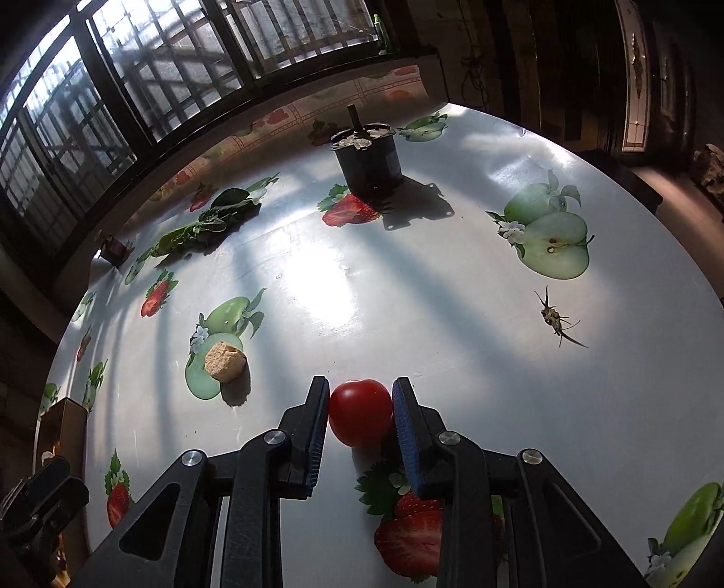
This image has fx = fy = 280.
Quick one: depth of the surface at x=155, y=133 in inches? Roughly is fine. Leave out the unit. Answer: 33
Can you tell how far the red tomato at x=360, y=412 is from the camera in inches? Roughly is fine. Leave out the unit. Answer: 4
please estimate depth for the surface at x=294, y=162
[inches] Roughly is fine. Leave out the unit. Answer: 15
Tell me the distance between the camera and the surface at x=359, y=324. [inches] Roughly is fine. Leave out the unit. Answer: 7
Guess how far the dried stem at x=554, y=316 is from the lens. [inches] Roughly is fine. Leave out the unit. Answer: 5
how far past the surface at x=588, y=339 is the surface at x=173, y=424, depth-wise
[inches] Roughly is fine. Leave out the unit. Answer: 2
